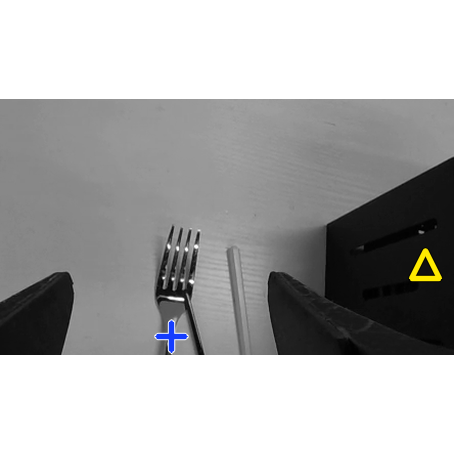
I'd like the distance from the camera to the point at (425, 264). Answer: It's roughly 208 mm from the lens.
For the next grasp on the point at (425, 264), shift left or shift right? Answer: Hmm, right.
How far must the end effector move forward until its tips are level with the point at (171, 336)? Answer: 40 mm forward.
